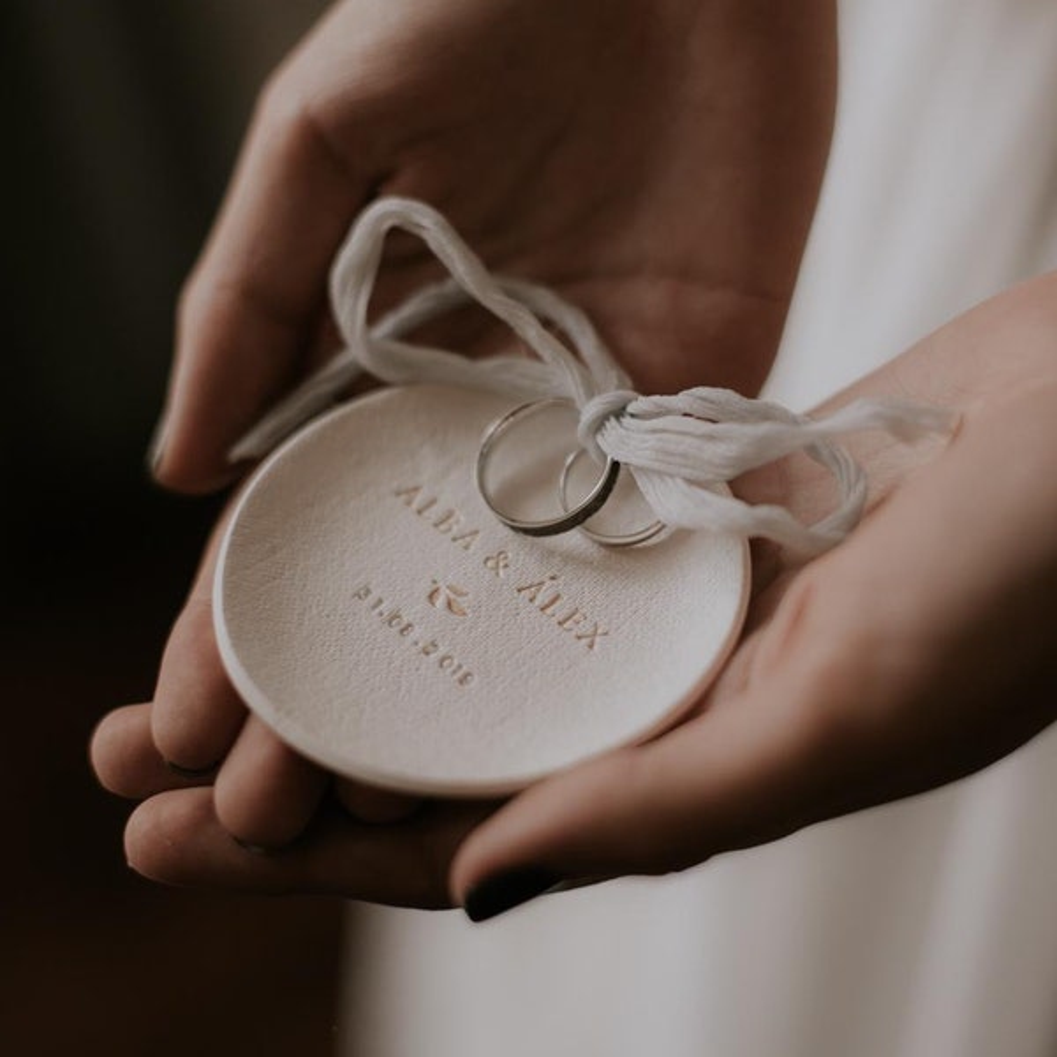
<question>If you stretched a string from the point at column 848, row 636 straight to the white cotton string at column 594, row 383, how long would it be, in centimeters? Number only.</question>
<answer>7.5</answer>
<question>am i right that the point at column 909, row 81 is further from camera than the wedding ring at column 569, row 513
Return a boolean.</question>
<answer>True</answer>
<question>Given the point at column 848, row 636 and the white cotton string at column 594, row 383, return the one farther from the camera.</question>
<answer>white cotton string at column 594, row 383</answer>
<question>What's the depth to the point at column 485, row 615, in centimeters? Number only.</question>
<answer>26.5</answer>
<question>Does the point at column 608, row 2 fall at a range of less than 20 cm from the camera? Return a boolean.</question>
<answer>False</answer>
